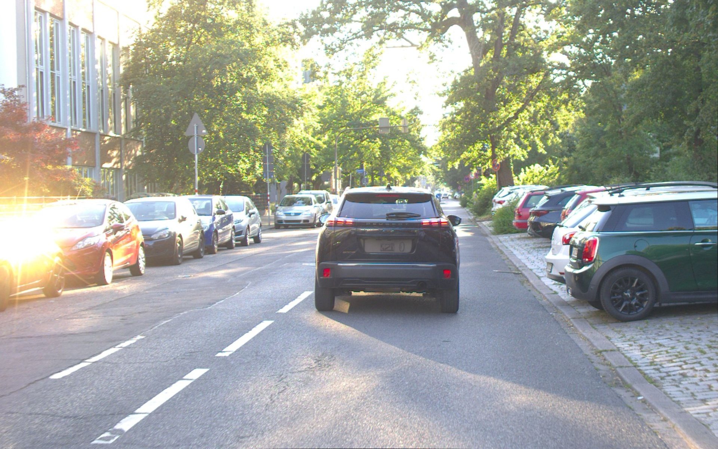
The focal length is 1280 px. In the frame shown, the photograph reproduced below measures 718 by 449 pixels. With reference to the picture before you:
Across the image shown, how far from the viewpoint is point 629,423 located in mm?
8412

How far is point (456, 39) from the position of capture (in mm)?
58715

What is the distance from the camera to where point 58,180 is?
42.0 m

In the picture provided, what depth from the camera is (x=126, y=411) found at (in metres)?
8.74

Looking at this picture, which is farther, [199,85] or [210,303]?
[199,85]

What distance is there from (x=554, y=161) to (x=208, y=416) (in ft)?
202

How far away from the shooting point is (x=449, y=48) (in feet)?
192

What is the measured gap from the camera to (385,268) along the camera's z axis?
1462cm

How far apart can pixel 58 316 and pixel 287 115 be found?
4236 cm

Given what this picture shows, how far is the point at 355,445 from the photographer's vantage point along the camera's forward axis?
7522mm

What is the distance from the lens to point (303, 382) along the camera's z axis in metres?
9.84

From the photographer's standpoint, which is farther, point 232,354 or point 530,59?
point 530,59

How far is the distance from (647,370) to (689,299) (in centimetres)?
360

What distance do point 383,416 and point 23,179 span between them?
3345cm

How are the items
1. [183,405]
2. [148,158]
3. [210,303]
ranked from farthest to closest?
[148,158]
[210,303]
[183,405]

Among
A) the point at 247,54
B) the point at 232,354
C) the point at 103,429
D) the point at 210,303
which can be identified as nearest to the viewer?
the point at 103,429

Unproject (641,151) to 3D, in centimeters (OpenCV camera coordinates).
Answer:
(1078, -257, 4858)

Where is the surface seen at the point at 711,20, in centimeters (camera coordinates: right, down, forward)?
(525, -293, 1894)

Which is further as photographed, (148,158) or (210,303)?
(148,158)

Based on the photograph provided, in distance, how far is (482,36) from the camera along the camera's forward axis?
62389mm

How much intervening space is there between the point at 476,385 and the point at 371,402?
1.15 metres

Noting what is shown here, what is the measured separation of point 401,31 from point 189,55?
1004cm

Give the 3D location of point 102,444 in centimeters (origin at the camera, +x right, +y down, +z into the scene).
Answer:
(-151, 132, 759)
